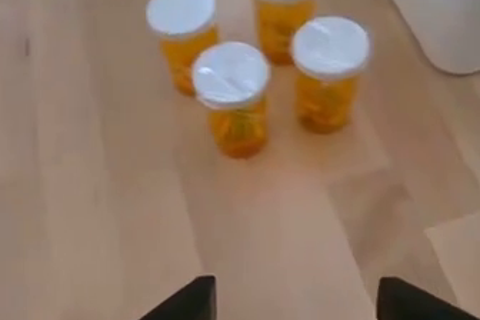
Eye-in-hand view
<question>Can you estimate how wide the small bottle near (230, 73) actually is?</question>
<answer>37 mm</answer>
